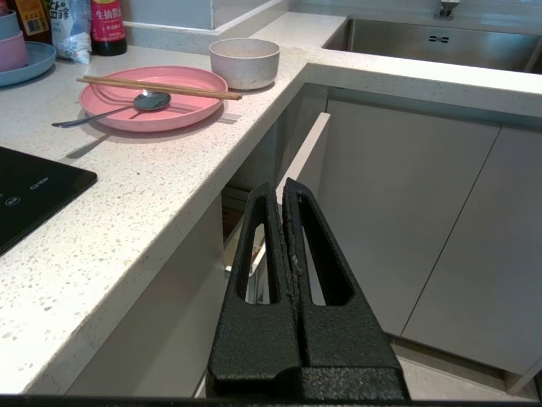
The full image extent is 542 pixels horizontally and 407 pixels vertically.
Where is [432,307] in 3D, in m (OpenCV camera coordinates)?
(0.428, 0.280, 1.010)

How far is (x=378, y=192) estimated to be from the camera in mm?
848

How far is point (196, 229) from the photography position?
470 millimetres

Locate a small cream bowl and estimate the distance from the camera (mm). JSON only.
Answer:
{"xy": [245, 62], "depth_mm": 553}

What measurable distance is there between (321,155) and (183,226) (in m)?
0.44

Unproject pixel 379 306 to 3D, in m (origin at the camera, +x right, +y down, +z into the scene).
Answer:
(0.306, 0.294, 1.068)

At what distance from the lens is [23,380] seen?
0.662ft

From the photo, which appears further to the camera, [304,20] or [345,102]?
[304,20]

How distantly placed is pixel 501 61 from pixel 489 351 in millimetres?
775

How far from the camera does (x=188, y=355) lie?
542mm

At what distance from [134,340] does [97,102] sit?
326mm

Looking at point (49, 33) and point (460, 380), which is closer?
point (49, 33)

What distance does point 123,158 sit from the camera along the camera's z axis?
0.40 m

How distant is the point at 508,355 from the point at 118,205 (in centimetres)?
108.8

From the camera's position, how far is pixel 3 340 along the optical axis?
0.22m

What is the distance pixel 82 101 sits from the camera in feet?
1.52

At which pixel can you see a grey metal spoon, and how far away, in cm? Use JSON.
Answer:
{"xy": [119, 108], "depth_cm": 47.9}

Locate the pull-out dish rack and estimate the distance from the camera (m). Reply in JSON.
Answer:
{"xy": [303, 157], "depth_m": 0.591}

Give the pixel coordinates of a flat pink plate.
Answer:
(192, 110)

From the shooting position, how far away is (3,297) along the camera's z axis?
0.805 ft

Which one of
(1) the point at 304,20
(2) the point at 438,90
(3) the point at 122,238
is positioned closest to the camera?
(3) the point at 122,238
